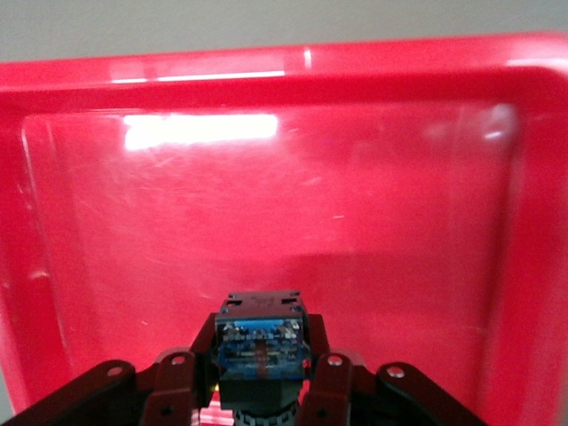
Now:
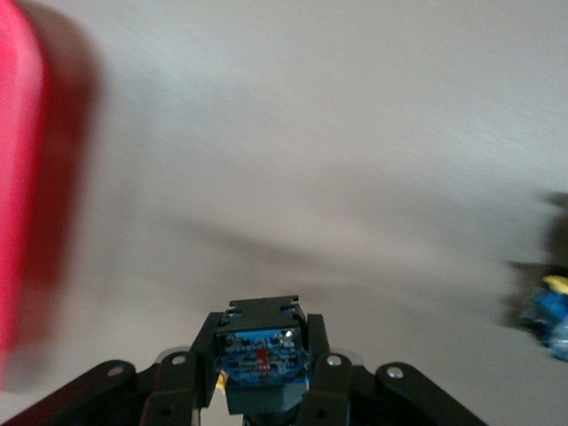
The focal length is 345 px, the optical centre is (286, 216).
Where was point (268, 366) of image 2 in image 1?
moved
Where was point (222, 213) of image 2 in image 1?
out of view
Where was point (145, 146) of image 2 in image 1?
out of view
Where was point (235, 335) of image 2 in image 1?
moved
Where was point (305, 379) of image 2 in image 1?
moved
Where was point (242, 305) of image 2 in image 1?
moved
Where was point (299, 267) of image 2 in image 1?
out of view
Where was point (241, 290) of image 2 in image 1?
out of view
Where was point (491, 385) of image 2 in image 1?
out of view
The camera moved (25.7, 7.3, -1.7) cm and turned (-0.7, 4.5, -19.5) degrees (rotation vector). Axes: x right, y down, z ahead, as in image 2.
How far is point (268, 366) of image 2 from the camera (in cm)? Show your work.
Match in image 1: it moved, so can't triangulate
Depth by eye ≈ 13.4 cm
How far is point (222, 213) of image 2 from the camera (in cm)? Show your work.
Match in image 1: out of view, so can't triangulate
Depth by eye ≈ 20.3 cm
